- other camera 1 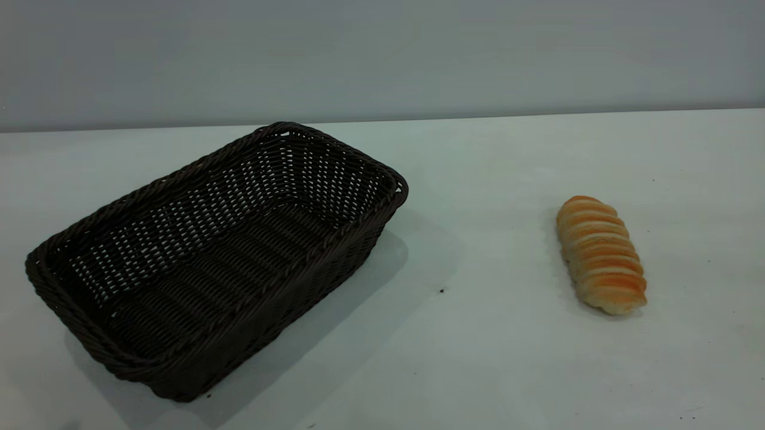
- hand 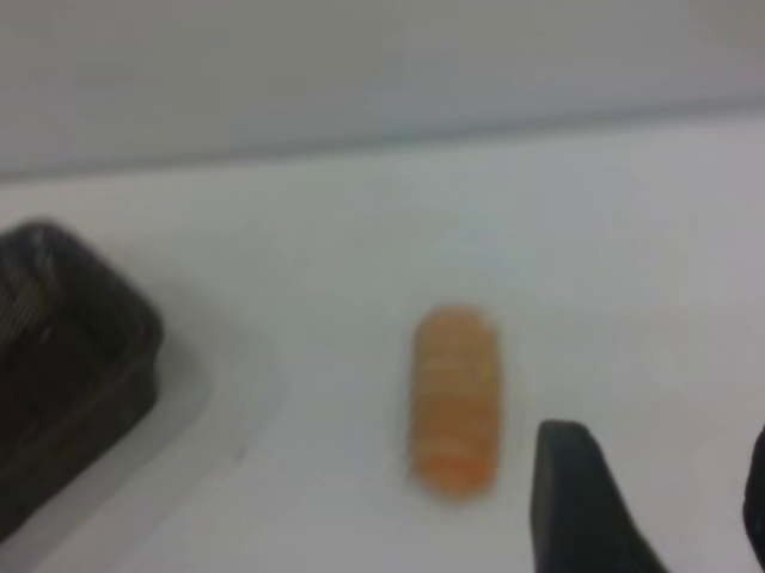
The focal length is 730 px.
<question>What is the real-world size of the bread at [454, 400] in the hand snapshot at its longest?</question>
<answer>approx. 0.137 metres</answer>
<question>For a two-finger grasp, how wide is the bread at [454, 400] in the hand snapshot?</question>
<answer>approx. 0.060 metres</answer>
